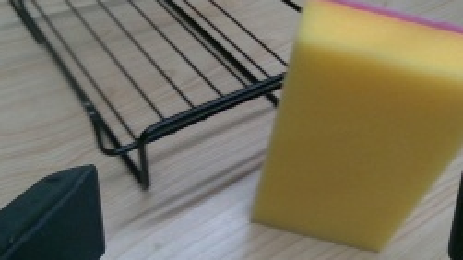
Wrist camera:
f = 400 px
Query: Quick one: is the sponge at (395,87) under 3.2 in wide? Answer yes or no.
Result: yes
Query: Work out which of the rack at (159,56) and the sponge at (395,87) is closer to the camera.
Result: The sponge is closer to the camera.
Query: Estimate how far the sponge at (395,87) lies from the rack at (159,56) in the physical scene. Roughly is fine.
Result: Around 8 in.
